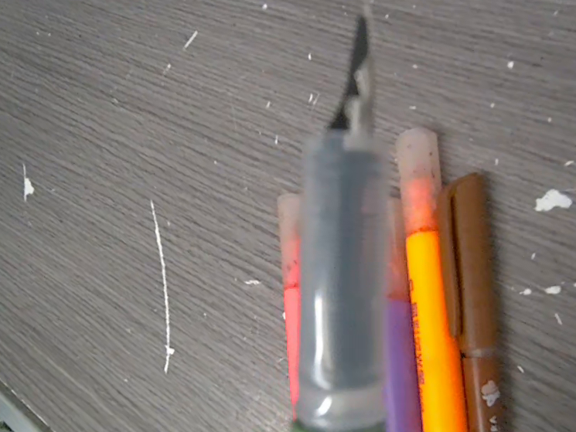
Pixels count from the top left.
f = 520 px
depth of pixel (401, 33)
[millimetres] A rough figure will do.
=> 216 mm from the camera.
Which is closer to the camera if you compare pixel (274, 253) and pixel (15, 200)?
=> Pixel (274, 253), it seems.
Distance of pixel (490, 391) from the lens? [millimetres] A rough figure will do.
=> 158 mm.
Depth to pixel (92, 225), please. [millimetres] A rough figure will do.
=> The camera is 286 mm from pixel (92, 225).
